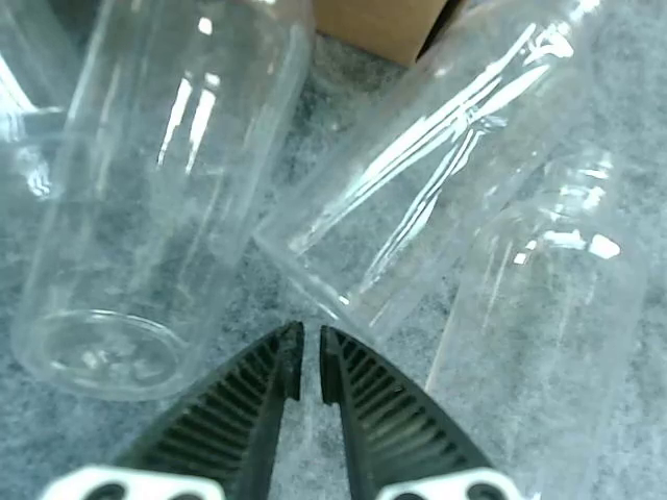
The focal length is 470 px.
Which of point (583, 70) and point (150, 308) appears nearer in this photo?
point (150, 308)

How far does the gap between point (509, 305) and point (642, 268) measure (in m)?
0.045

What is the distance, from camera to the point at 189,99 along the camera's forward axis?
136 millimetres

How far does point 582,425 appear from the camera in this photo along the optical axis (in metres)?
0.139

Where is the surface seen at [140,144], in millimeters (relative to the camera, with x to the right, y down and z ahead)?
(-58, -30, 133)

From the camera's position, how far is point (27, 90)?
131 mm

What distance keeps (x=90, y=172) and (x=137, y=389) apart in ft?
0.200

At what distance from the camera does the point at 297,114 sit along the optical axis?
0.139 metres

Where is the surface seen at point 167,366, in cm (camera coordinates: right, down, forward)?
(-4.8, 3.1, 12.8)

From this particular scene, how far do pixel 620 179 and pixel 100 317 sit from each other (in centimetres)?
15.8

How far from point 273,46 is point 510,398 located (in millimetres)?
125

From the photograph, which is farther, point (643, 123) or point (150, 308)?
point (643, 123)

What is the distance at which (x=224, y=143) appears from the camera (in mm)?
136

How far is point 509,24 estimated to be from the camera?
0.488ft

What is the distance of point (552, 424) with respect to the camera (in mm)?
138

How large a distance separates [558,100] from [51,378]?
0.167 metres

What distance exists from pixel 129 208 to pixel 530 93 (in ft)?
0.409

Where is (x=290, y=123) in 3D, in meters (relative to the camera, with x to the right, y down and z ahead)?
(-0.016, -0.037, 0.139)

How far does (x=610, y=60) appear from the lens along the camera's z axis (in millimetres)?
151

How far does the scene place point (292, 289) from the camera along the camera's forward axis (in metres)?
0.133
